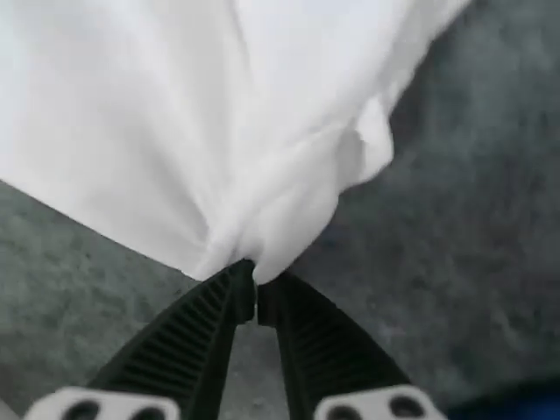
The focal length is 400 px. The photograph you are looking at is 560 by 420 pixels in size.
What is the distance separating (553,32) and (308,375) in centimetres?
8.5

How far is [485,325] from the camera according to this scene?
119 mm

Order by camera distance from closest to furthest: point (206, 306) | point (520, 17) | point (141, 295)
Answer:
point (520, 17) → point (206, 306) → point (141, 295)

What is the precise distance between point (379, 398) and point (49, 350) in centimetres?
15.3

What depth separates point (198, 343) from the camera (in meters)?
0.093

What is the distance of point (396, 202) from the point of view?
0.103m

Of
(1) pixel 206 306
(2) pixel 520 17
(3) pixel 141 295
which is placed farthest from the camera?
(3) pixel 141 295

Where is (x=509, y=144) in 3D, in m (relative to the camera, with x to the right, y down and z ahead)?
(0.052, -0.015, 0.091)

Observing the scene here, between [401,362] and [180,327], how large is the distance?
7.8 centimetres

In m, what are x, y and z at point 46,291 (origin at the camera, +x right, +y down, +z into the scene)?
(-0.087, 0.031, 0.149)

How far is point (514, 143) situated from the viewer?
0.297ft

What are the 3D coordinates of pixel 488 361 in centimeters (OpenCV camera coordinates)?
(6.6, 4.8, 12.7)

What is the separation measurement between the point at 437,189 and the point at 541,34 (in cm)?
3.8

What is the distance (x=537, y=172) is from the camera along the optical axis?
3.66 inches

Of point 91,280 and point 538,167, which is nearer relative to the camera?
point 538,167

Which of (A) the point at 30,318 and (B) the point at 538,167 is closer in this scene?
(B) the point at 538,167

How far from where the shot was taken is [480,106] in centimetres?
8.8

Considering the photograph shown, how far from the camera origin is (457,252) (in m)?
0.108

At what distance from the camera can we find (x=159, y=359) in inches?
3.42

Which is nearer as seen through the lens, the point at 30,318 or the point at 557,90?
the point at 557,90

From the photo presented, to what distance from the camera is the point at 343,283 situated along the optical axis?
0.397 ft

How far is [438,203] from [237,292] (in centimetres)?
6.0

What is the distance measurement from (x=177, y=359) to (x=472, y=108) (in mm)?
85
